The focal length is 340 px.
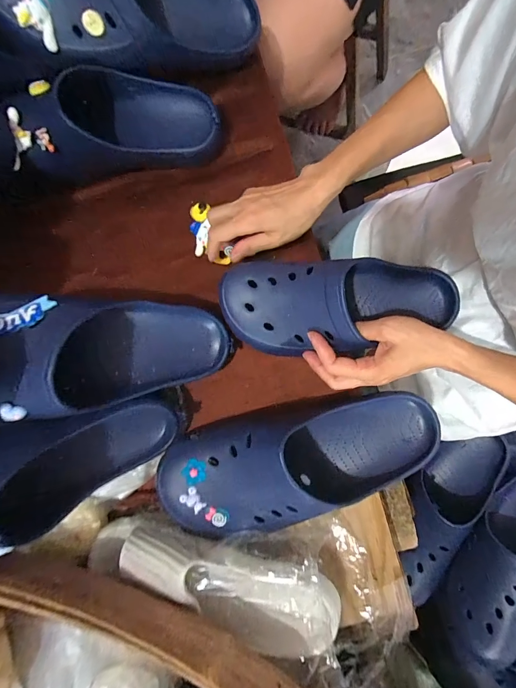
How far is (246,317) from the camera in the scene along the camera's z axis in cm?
37.7

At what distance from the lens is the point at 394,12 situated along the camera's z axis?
3.717ft

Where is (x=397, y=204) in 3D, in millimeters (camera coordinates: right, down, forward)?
(224, -222, 504)

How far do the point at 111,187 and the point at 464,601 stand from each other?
75.2 centimetres

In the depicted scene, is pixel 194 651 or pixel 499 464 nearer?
pixel 194 651

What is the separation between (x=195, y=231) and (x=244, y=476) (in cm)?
29.8

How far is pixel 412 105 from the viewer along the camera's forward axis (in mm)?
336

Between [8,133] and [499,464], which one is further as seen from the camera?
[499,464]

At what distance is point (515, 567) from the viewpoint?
0.433m

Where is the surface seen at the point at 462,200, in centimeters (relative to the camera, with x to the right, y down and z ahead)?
(28.8, -20.1, 43.1)

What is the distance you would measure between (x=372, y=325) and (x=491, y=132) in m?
0.238

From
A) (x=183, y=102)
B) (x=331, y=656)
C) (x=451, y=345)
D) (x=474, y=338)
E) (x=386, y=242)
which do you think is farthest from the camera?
(x=386, y=242)

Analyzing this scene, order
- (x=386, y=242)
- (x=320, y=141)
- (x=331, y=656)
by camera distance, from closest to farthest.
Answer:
(x=331, y=656)
(x=386, y=242)
(x=320, y=141)

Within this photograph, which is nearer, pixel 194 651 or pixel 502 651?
pixel 194 651

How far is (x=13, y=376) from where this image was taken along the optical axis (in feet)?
1.071

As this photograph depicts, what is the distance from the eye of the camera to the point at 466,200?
1.399 feet

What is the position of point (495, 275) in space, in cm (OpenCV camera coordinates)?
(25.2, -7.3, 32.5)

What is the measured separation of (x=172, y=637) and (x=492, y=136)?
55.9 centimetres

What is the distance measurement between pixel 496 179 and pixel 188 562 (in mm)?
458

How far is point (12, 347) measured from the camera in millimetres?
325

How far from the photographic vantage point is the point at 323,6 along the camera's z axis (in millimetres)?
499

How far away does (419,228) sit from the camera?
0.462 metres

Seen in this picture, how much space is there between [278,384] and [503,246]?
0.925 feet
